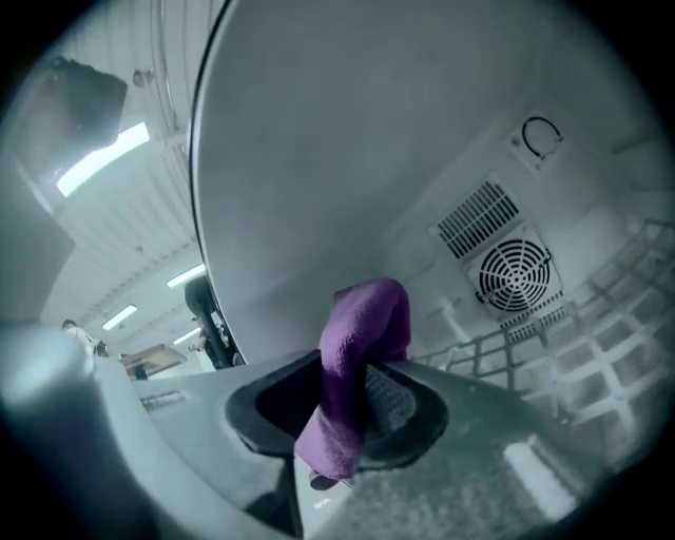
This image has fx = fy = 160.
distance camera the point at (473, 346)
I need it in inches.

The point at (473, 346) has a depth from the camera of 6.1 inches.

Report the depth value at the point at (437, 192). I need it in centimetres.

Along the camera's viewing axis, the point at (437, 192) is 15.1 centimetres out.

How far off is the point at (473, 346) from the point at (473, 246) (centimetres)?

The distance of the point at (473, 246) from the point at (473, 346) is about 12.5 centimetres.

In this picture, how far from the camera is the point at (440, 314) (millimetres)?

From where the picture was taken, the point at (440, 314) is about 186 millimetres away.

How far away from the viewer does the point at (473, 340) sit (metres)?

The point at (473, 340) appears at a camera distance of 0.157 metres.

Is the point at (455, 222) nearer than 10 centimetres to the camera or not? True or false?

false

